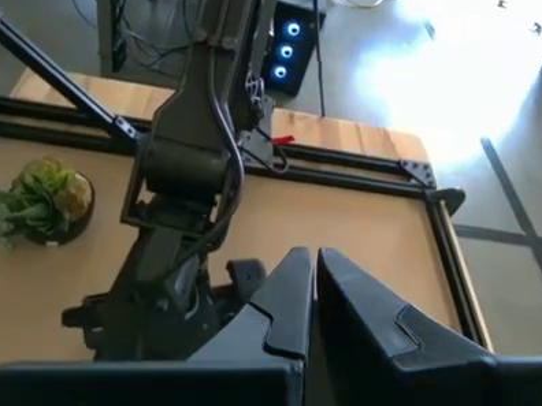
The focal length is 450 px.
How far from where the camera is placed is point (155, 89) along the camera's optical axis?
82.7 cm

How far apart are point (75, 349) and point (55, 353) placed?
21 millimetres

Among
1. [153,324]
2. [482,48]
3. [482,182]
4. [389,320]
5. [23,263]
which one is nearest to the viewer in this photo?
[389,320]

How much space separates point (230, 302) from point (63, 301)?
21.0 centimetres

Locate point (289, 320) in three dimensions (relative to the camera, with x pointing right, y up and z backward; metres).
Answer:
(0.003, -0.018, -0.068)

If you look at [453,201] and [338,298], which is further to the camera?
[453,201]

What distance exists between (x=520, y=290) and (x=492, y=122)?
1297 mm

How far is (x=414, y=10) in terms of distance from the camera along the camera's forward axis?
3.68 metres

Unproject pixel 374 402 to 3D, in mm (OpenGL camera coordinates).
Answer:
(15, -29, -63)

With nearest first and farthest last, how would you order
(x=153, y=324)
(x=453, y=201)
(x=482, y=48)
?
(x=153, y=324) < (x=453, y=201) < (x=482, y=48)

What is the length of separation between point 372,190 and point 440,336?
72.2cm

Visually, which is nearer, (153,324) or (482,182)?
(153,324)

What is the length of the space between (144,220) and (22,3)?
102.37 inches

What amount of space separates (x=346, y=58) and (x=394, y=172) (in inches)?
91.06

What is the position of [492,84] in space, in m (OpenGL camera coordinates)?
(1.590, 0.855, -3.102)

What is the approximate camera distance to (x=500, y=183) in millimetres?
2357

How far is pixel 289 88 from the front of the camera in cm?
236.7

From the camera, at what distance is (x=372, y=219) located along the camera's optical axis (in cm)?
72.9

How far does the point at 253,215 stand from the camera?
0.68 m

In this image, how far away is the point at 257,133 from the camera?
0.73 meters

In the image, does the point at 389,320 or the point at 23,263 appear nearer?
the point at 389,320

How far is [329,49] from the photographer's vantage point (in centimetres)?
292.6

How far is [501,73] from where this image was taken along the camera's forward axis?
323.9 cm
